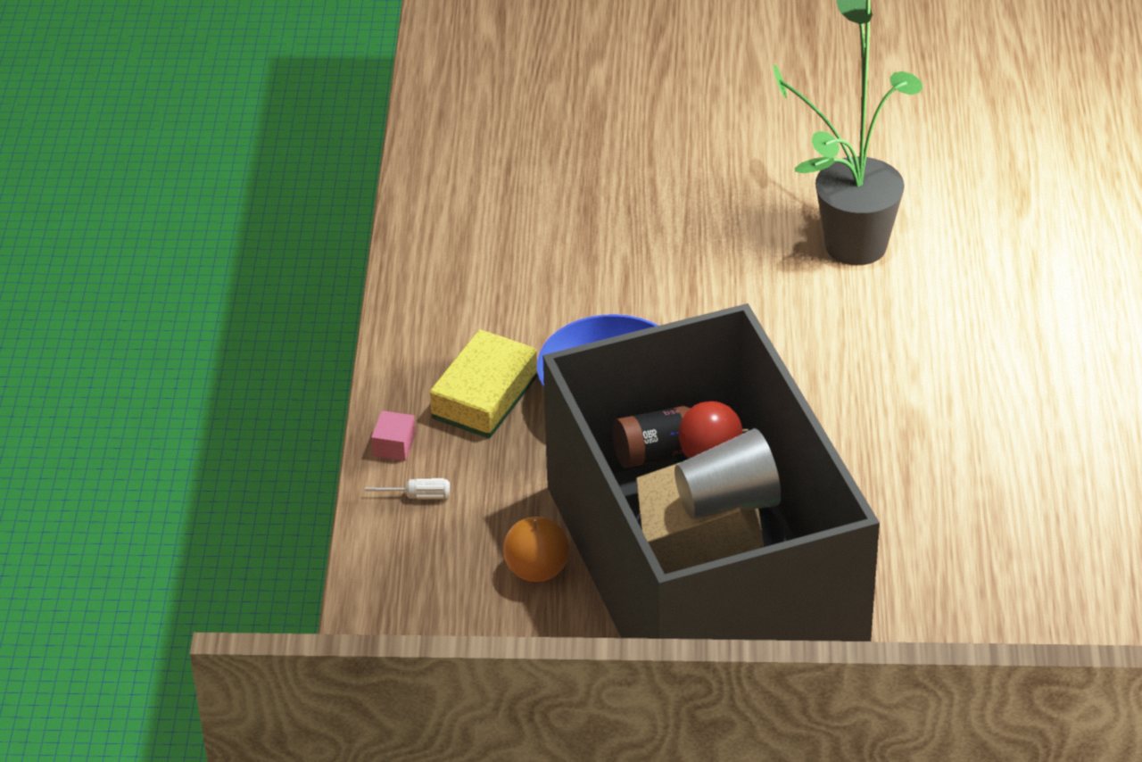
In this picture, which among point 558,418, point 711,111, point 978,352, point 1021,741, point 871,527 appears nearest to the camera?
point 1021,741

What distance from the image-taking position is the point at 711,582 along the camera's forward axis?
97.84 inches

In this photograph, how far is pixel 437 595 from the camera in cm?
268.9

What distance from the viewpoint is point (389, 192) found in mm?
3112

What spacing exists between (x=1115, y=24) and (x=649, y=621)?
3.672 feet

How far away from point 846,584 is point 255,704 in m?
0.663

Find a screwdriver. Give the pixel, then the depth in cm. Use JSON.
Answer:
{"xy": [422, 489], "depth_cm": 276.6}

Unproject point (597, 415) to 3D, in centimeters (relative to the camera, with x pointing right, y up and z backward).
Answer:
(2.4, -3.2, -273.5)

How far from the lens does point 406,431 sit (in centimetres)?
281.0

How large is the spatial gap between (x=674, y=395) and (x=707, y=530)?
20.7 centimetres

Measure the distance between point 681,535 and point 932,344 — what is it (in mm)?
458

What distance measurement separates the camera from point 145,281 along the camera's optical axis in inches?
155.58

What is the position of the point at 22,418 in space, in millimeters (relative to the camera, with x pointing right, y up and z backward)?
(-698, -48, -3762)

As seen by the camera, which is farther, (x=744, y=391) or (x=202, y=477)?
(x=202, y=477)

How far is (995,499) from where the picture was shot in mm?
2764

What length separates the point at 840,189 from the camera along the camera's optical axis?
297.3cm

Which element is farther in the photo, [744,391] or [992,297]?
[992,297]

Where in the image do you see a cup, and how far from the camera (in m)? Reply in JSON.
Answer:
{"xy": [729, 477], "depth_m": 2.556}

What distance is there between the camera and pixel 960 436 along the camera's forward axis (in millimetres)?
2826
